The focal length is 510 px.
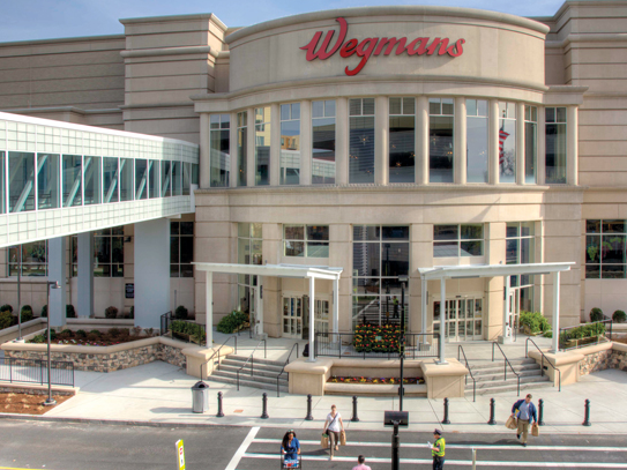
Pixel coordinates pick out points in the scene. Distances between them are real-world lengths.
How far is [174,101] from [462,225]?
17.4 metres

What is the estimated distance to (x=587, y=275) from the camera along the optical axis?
26582 millimetres

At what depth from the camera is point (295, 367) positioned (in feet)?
62.2

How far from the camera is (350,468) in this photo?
13666 millimetres

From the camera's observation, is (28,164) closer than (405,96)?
Yes

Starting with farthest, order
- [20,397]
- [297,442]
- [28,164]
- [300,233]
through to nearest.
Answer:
[300,233] > [20,397] > [28,164] > [297,442]

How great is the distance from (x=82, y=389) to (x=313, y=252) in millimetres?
10787

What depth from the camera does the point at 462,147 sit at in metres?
22.3

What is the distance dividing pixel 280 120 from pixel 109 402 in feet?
45.8

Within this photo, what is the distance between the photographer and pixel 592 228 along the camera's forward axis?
26.7 metres

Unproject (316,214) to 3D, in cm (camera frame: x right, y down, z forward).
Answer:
(17, -94, 2288)

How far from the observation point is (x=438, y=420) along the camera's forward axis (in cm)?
1623

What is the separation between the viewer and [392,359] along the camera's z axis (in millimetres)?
19548

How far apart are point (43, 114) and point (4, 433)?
20.9 meters

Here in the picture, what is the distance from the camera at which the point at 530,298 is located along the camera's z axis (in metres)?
24.3

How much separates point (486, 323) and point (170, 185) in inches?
657

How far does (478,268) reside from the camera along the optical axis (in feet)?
65.5

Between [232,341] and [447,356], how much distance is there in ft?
32.2

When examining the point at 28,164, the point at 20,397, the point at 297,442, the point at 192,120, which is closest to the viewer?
the point at 297,442

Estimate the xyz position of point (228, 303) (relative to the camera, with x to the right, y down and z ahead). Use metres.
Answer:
(-4.35, 3.49, 26.34)

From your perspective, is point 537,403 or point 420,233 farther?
point 420,233

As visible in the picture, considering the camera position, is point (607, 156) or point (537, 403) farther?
point (607, 156)

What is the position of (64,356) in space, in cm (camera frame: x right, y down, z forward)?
(-1086, 529, 2282)
